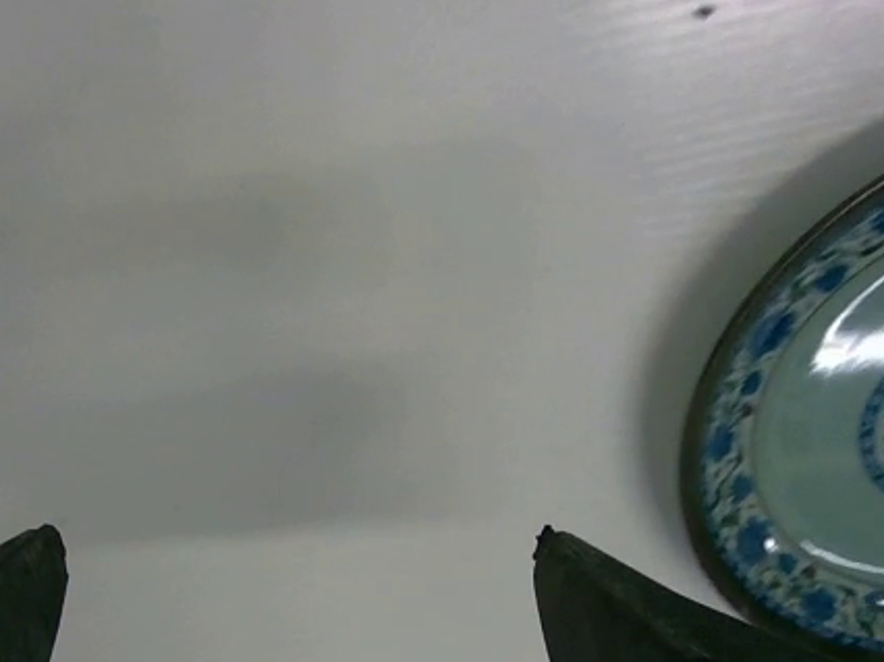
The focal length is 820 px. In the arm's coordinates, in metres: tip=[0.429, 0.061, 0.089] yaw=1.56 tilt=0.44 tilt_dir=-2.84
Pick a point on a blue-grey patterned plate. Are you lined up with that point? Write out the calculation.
Blue-grey patterned plate: pixel (835, 467)
Spot straight below the gripper: (347, 393)
Gap right in the picture ≈ 0.126 m
Gap up in the picture ≈ -0.015 m
Picture right, in the arm's axes = (cos(yaw), sin(yaw)) = (cos(1.56), sin(1.56)) = (0.011, 1.000)
Picture up, in the arm's axes = (-sin(yaw), cos(yaw)) = (-1.000, 0.011)
Move = gap right * picture right + gap up * picture up = 0.126 * (0.011, 1.000) + (-0.015) * (-1.000, 0.011) = (0.016, 0.126) m
Goal = tip + move = (0.429, 0.061) + (0.016, 0.126) = (0.445, 0.187) m
Length of the move = sqrt(0.016^2 + 0.126^2) = 0.127 m
Lined up (within 0.02 m)? 0.127 >= 0.02, so no
